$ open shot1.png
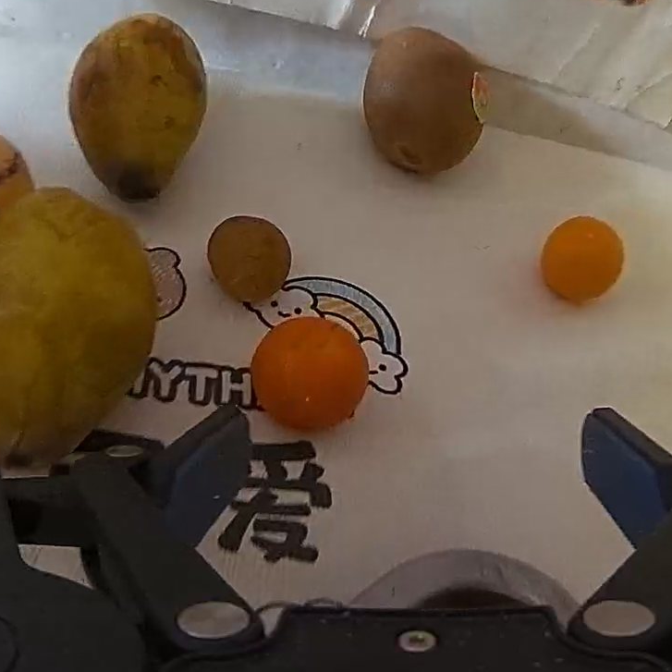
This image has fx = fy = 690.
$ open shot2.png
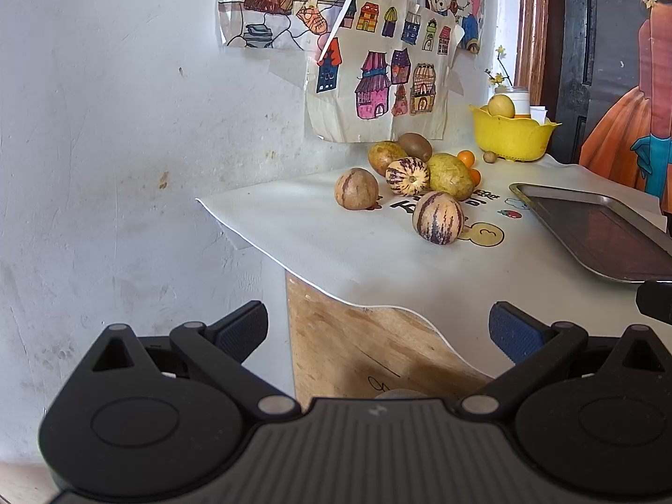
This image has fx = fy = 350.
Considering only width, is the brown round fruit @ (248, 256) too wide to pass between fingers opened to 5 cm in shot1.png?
no

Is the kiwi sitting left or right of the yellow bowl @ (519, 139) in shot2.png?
left

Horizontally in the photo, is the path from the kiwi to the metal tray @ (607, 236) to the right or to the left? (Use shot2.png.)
right

